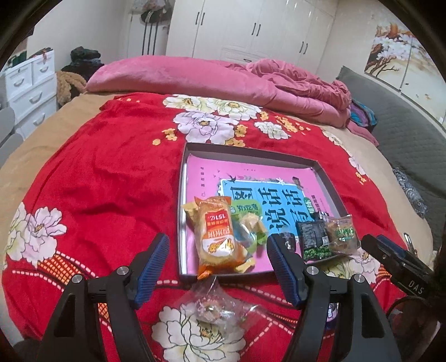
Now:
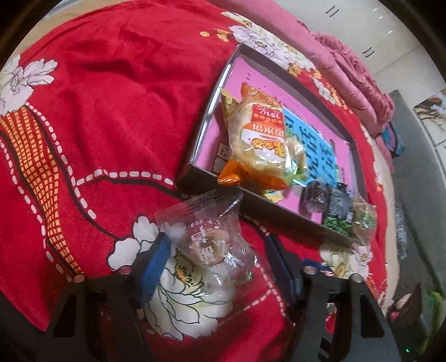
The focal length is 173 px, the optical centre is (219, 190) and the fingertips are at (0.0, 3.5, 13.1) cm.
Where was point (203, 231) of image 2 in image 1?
[202, 304]
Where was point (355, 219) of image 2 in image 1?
[331, 239]
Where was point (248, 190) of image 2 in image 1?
[220, 274]
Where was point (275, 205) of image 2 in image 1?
[243, 275]
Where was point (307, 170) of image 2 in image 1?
[271, 228]
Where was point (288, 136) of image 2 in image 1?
[243, 214]
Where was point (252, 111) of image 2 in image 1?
[205, 222]
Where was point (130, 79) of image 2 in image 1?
[120, 215]
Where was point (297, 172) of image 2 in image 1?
[259, 238]
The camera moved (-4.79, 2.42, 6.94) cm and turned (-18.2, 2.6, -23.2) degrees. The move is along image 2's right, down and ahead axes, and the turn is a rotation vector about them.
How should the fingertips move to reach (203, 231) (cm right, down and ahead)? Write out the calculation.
Same point in image 1: (202, 304)
Lens distortion: too large to triangulate
Depth: about 9.3 cm
Right of the camera = (x - centre x) * depth / focal length = (203 - 219) * 9.3 / 173 = -0.9 cm
Down from the camera = (y - centre y) * depth / focal length = (231 - 190) * 9.3 / 173 = 2.2 cm
Offset = (right, down, depth) - fingertips = (-0.9, 2.2, 9.3) - (0.0, 3.5, 13.1) = (-0.9, -1.3, -3.8) cm
If I closed now, would that point be between the fingertips? no
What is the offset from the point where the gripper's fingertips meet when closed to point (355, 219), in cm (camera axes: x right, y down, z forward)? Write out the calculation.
Same point in image 1: (331, 239)
Lens distortion: too large to triangulate
Depth: about 17.3 cm
Right of the camera: about 17.9 cm
Down from the camera: about 3.7 cm
Offset = (right, down, depth) - fingertips = (17.9, 3.7, 17.3) - (0.0, 3.5, 13.1) = (17.9, 0.2, 4.2) cm
If I closed now, would that point be between the fingertips? no
